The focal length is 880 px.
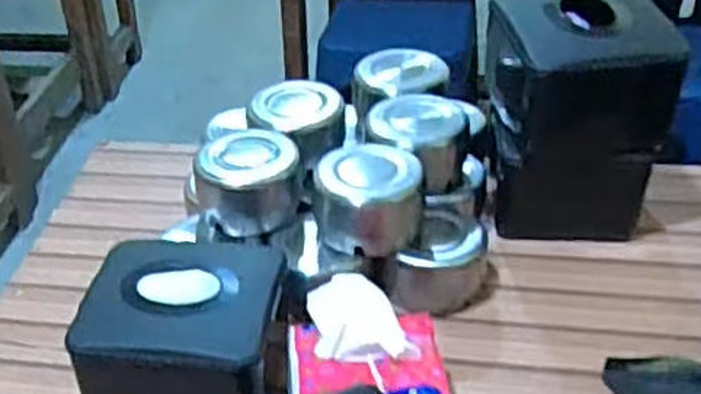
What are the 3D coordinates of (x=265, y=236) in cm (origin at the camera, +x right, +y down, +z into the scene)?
(-6.6, 3.1, 67.3)

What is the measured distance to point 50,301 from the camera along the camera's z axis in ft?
2.345

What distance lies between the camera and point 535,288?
691 mm

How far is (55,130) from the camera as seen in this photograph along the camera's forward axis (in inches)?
92.28

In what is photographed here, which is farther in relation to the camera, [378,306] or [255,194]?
[255,194]

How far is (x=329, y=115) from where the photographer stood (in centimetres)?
74.0

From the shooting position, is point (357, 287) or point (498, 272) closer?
point (357, 287)

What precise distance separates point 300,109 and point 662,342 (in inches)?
13.07

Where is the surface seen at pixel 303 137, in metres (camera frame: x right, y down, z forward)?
(-0.040, -0.049, 0.730)

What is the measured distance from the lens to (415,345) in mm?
540

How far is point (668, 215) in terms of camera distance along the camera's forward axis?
775mm

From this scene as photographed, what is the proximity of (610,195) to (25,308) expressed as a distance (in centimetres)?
47.7

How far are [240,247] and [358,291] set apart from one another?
0.483 feet

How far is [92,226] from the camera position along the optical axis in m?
0.768

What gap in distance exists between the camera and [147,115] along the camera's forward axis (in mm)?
2600

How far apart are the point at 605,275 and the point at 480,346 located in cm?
13.2

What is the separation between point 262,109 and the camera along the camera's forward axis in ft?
2.417

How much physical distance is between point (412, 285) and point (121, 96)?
81.82 inches

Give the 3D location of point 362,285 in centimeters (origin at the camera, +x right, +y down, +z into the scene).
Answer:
(0.7, 5.6, 55.3)

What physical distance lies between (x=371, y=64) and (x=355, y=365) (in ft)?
1.105
